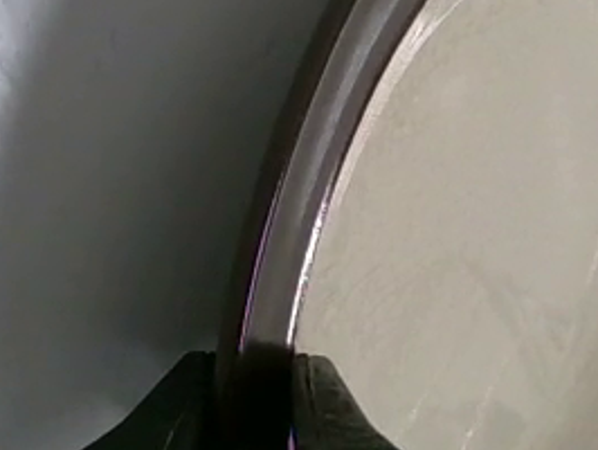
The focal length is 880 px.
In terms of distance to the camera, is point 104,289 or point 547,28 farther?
point 547,28

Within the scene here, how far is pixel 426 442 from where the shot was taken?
7.51 inches

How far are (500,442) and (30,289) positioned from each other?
130mm

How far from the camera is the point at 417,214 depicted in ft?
0.55

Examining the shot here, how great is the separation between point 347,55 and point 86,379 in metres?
0.06

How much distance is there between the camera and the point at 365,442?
0.326 ft

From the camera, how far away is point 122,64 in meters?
0.12

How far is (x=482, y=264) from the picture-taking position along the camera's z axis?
0.19m

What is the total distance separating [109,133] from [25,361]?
35 millimetres

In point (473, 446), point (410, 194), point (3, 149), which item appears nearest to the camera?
point (3, 149)

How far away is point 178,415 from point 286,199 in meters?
0.03

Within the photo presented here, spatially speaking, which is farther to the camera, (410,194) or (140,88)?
(410,194)

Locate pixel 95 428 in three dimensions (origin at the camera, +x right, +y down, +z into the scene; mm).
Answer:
(-32, 32, 138)

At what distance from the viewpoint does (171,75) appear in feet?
0.43

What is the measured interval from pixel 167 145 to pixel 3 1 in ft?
0.11

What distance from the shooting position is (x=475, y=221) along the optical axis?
0.18m

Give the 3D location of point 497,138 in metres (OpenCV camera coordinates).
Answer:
(0.040, -0.017, 0.178)

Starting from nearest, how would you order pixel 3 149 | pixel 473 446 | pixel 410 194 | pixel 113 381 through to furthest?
1. pixel 3 149
2. pixel 113 381
3. pixel 410 194
4. pixel 473 446

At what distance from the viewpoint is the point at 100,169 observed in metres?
0.13

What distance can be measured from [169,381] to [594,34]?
4.79 inches

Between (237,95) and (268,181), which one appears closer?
(268,181)

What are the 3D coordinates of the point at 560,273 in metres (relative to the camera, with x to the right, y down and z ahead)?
(0.062, 0.012, 0.210)

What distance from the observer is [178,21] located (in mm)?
130
